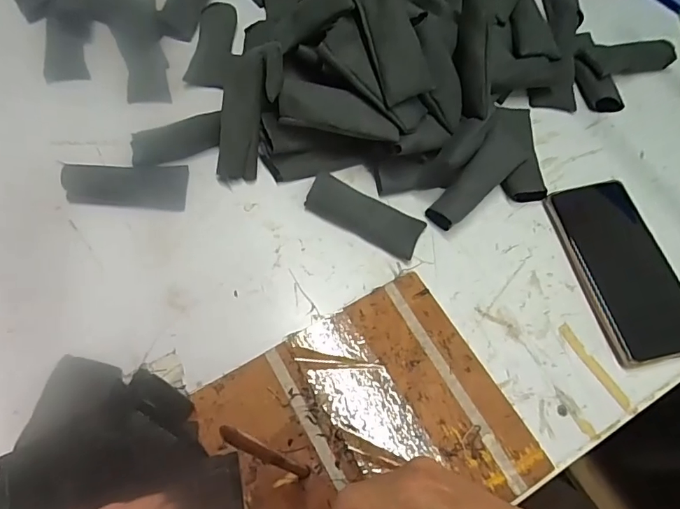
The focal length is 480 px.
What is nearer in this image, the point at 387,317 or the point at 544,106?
the point at 387,317

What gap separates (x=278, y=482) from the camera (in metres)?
0.330

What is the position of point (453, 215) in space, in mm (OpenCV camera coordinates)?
(98, -33, 415)

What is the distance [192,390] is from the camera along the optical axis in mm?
364

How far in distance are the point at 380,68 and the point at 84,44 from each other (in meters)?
0.344

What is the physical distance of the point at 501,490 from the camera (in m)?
0.332

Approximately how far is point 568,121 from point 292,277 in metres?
0.322

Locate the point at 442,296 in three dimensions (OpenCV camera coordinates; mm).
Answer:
(86, 36, 406)

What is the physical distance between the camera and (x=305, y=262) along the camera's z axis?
0.417m

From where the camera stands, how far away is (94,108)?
48.7 cm

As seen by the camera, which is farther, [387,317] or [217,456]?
[387,317]

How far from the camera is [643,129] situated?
1.581 feet

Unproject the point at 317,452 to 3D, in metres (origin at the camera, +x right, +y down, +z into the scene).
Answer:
(-0.016, 0.139, 0.339)

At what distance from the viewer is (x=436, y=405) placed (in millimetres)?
356

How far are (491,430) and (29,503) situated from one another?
0.322m

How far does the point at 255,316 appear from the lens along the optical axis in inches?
15.53

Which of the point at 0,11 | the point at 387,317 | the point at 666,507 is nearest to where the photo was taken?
the point at 387,317

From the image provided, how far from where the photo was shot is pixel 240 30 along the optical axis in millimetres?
533

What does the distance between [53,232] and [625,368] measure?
49.2cm

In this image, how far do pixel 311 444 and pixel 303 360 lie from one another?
0.060 m

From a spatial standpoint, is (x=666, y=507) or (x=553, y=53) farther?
(x=666, y=507)

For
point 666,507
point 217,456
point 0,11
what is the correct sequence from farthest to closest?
point 666,507
point 0,11
point 217,456
